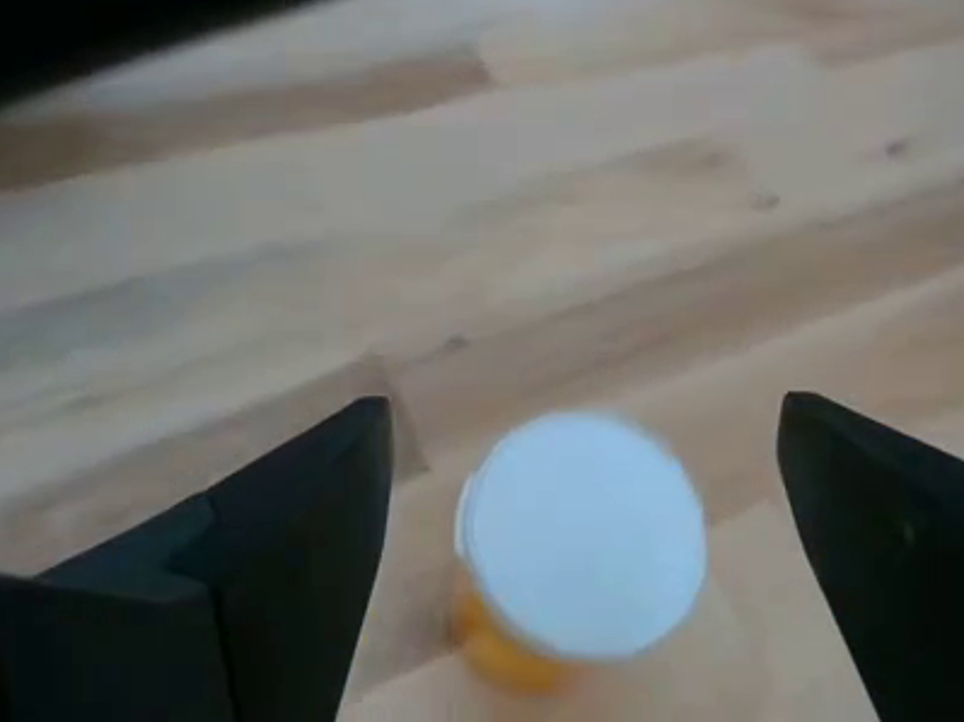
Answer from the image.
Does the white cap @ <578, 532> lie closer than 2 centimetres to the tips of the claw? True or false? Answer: False.
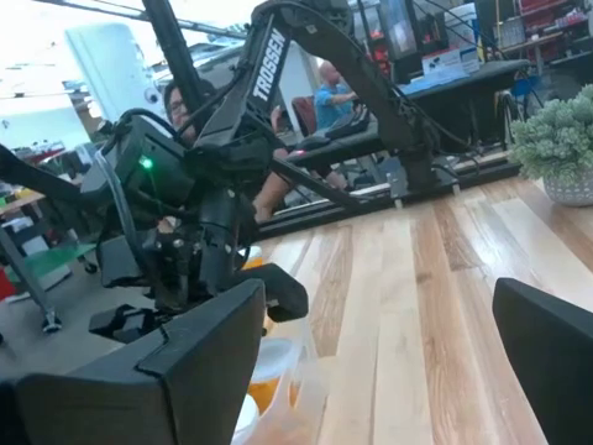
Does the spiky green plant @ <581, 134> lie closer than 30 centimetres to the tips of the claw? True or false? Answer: False.
